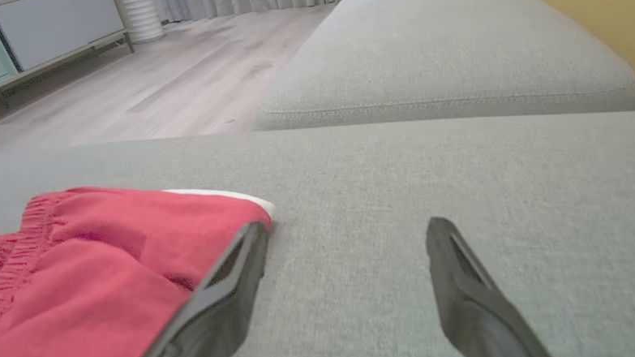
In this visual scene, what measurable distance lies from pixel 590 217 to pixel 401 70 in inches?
15.76

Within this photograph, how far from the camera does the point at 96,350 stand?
0.499ft

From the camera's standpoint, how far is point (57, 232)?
21.2 cm

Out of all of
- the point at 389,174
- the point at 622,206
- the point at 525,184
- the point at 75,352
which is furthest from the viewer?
the point at 389,174

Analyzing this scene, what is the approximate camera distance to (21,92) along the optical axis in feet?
8.065

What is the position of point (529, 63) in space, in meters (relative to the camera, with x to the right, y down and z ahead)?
(0.285, -0.154, 0.528)

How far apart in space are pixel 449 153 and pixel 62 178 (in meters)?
0.348

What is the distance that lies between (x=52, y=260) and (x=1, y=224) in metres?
0.179

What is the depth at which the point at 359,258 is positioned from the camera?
0.216 metres

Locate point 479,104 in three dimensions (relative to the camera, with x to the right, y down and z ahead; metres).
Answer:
(0.210, -0.096, 0.511)

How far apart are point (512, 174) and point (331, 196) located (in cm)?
12.4

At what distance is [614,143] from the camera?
0.946 ft

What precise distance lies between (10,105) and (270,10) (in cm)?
215.4

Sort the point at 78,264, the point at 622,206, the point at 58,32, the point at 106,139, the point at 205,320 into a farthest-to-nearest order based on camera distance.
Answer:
the point at 58,32 > the point at 106,139 > the point at 622,206 > the point at 78,264 > the point at 205,320

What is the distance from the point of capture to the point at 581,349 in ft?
0.498

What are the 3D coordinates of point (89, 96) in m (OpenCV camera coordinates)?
(-1.173, -0.422, 2.145)

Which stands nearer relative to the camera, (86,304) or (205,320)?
(205,320)

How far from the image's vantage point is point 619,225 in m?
0.206

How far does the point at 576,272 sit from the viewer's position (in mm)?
184

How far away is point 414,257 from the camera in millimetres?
209

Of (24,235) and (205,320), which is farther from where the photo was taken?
(24,235)

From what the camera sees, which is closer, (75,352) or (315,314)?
(75,352)

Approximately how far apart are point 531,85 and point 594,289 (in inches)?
15.55
